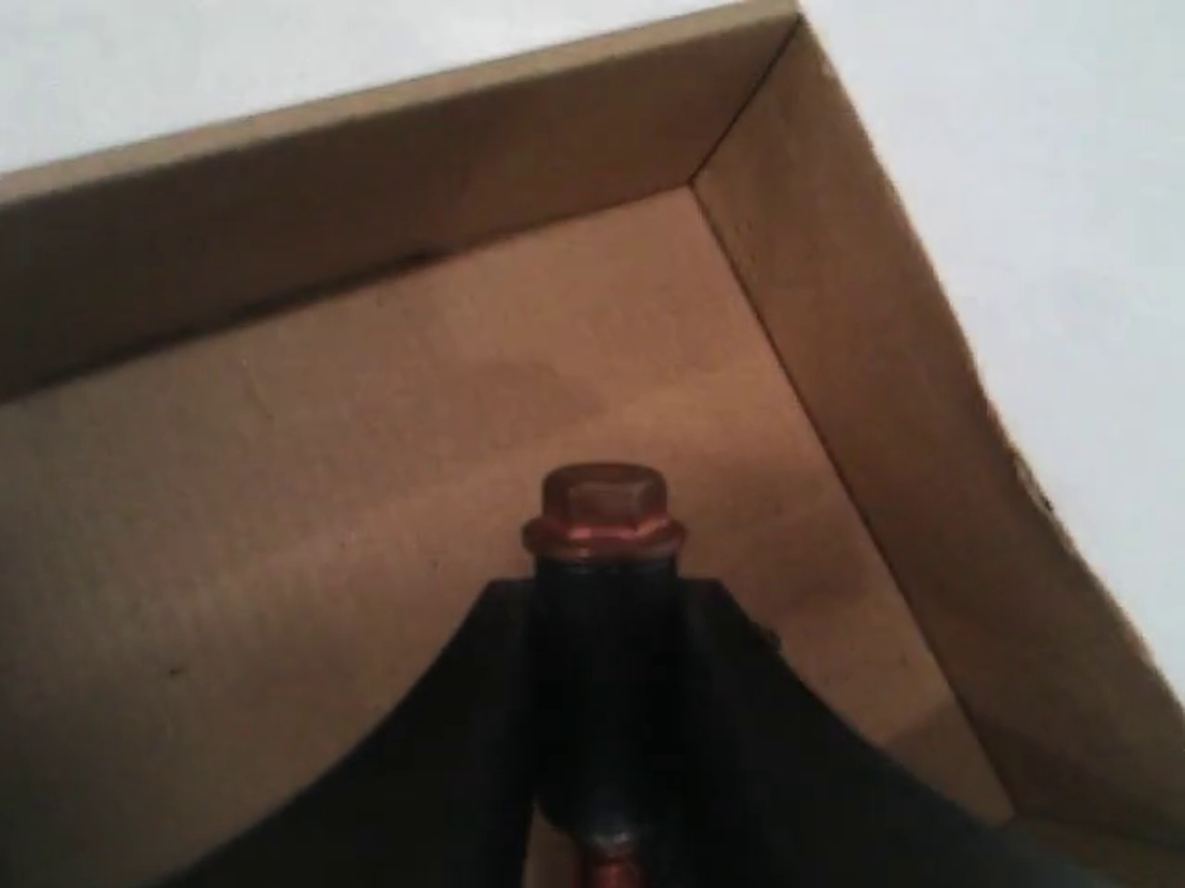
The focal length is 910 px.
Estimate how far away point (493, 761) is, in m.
0.080
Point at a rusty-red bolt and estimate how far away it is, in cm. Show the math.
Location: (602, 507)
Edge pixels: (604, 463), (604, 561)
Size in the image = 561 - 463 = 98 px
Real size: about 1.2 cm
Distance = focal length * real size / size in the image = 910 * 1.2 / 98 = 11.1 cm
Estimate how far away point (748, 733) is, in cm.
8.0
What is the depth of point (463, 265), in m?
0.157
